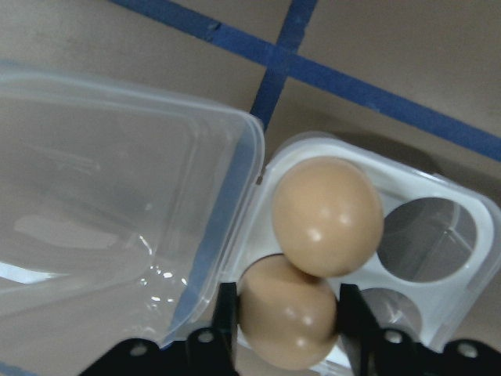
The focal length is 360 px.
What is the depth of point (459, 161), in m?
0.170
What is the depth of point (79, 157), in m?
0.179
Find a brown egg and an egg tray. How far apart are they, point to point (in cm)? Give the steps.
Brown egg: pixel (327, 211), depth ~ 12.5 cm
Egg tray: pixel (405, 282), depth ~ 16.0 cm
Gap in the image plane ~ 5.4 cm
Depth gap = 16.0 - 12.5 = 3.5 cm
Straight-line distance = sqrt(gap in the image plane**2 + depth gap**2) = sqrt(5.4**2 + 3.5**2) = 6.4 cm
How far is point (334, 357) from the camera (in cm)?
17.4
